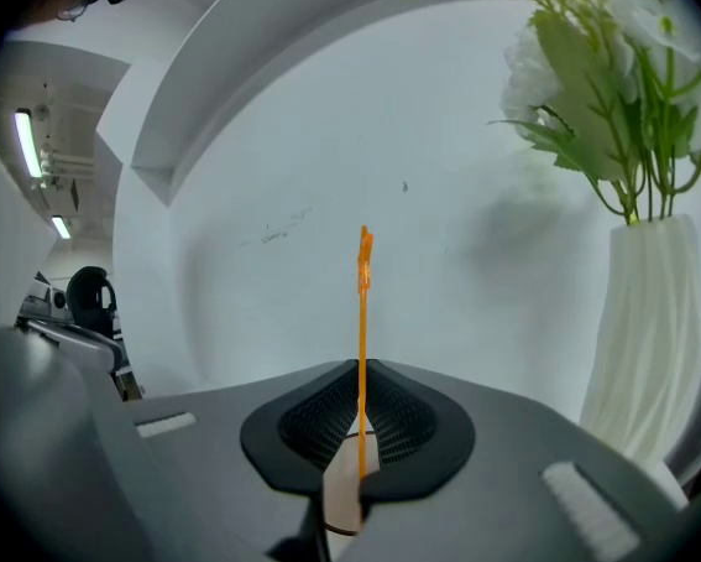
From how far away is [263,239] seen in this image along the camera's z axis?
250 mm

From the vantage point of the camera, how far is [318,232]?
20.7 cm

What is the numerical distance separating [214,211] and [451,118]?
412 mm

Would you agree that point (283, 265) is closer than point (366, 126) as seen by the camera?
No

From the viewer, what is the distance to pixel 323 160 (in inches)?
7.58

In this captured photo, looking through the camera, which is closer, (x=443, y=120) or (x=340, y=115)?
(x=443, y=120)

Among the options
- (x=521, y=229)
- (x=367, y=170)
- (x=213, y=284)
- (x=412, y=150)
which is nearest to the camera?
(x=521, y=229)

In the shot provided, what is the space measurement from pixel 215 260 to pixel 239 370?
225 mm

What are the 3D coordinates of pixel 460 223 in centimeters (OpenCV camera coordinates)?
(9.5, -4.9, 14.1)

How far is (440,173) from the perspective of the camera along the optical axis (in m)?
0.14

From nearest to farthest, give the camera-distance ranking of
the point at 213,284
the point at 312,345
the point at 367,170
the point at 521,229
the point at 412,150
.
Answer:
the point at 521,229 → the point at 412,150 → the point at 367,170 → the point at 312,345 → the point at 213,284

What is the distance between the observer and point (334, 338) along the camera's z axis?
21.5 cm

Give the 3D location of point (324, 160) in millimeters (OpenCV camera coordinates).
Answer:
(-32, -139, 192)

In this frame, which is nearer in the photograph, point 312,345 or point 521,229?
point 521,229

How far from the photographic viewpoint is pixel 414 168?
15.1 centimetres

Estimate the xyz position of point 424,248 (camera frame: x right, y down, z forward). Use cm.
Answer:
(6.7, -2.9, 15.8)

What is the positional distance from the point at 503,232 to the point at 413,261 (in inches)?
3.31

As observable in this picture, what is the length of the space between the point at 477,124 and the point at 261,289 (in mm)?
328

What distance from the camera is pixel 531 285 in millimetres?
120

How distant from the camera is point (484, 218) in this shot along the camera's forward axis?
131 millimetres

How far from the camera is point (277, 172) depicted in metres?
0.23

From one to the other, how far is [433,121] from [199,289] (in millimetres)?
530

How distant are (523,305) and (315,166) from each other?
0.849 ft
